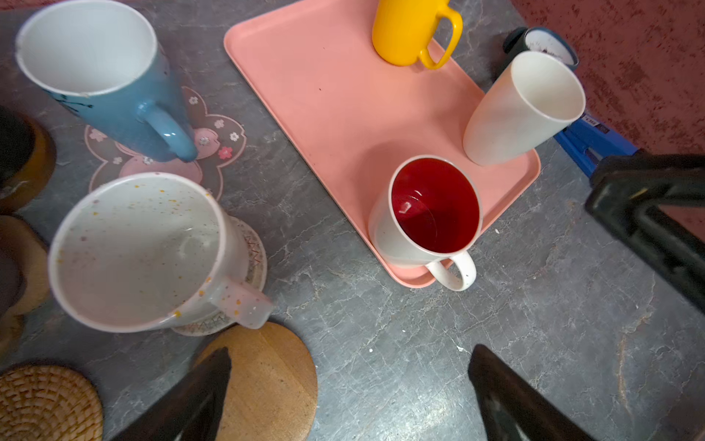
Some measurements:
Q1. to get to the brown round coaster seen at (x=273, y=386), which way does the gripper go and how far on each axis
Reply in plain English.
A1. The fingertips need to go 6 centimeters to the left, 13 centimeters down and 7 centimeters forward.

Q2. lateral delta fingertips to the rattan coaster seen at (x=62, y=394)
Reply in plain English.
A2. Roughly 22 centimeters to the left.

Q3. Is the rattan coaster seen at (x=62, y=394) beyond where the jaws end up after a 9.2 centimeters advance along their pointing direction?
A3. no

Q4. Camera distance of the speckled white cup seen at (x=140, y=236)? Reply in plain English.
A4. About 20 centimeters from the camera.

Q5. up or down in the picture so the gripper points at the rattan coaster seen at (x=62, y=394)
Reply in plain English.
A5. Down, in its own frame.

Q6. The speckled white cup seen at (x=140, y=236), relative to the gripper: left side or right side? Reply in plain English.
A6. My answer: left.

